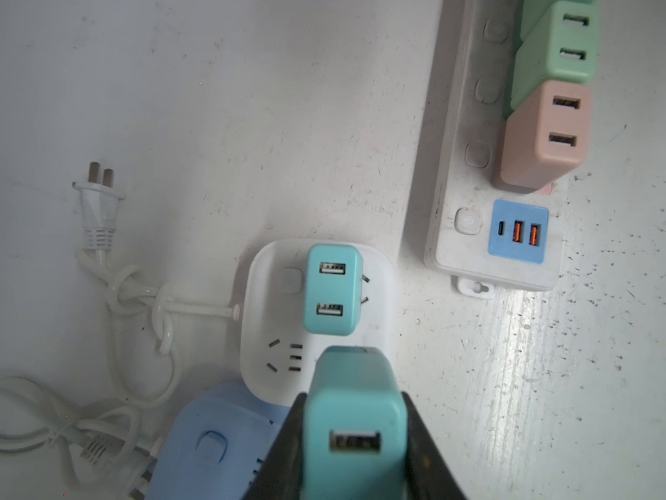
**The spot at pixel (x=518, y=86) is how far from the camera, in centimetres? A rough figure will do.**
It's roughly 16 centimetres from the lens.

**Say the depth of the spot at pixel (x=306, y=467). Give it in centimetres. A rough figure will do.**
About 7 centimetres from the camera.

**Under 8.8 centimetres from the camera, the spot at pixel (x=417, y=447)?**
Yep.

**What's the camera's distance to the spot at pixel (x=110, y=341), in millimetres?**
I'd say 226 millimetres.

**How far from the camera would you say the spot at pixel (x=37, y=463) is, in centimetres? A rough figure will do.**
Estimated at 22 centimetres.

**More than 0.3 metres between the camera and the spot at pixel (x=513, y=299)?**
Nope.

